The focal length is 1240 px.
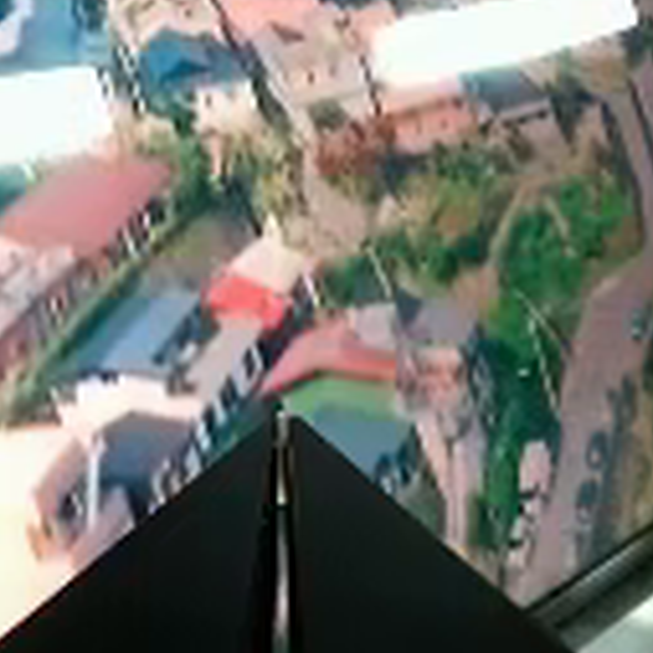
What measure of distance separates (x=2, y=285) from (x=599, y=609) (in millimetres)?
414

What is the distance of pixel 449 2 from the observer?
0.734 meters

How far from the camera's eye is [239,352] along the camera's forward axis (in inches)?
24.04

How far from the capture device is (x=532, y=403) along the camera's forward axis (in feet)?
2.423

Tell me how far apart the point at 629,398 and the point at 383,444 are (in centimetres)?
21.1

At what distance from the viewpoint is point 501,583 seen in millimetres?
709

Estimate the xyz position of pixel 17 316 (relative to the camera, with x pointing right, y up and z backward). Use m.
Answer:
(-0.136, 0.004, -0.539)

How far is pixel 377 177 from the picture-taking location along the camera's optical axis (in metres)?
0.682

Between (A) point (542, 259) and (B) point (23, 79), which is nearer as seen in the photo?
(B) point (23, 79)

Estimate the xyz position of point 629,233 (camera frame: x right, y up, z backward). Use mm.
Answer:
(198, 61, -815)

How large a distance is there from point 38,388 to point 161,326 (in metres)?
0.070

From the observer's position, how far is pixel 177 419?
1.917ft

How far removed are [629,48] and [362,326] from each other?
31.8 centimetres

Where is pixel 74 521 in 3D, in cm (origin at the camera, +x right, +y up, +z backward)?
(-11.1, -8.6, -54.6)

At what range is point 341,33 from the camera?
0.677m

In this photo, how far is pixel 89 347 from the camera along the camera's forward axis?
0.559 metres

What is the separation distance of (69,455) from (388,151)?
0.257 meters

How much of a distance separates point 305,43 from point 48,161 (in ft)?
0.570

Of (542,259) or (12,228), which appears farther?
(542,259)

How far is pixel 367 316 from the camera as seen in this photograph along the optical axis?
26.21 inches
